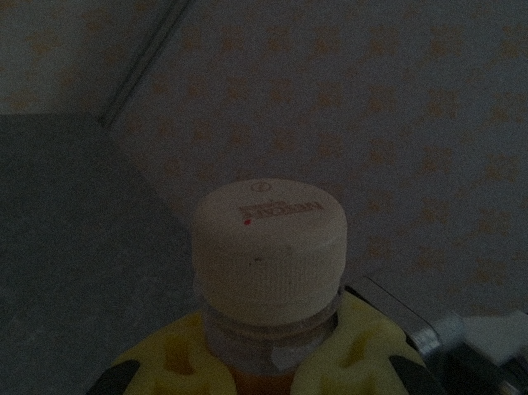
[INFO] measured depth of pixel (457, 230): 22.5 inches
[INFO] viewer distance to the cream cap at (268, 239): 2.4 inches
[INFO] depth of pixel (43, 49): 20.9 inches
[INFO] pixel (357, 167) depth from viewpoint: 24.0 inches
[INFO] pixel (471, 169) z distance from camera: 21.2 inches
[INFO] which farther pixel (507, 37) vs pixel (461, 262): pixel (461, 262)
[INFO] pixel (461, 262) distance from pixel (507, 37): 14.6 inches
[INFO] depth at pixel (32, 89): 22.8 inches
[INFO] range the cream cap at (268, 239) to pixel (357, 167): 22.8 inches
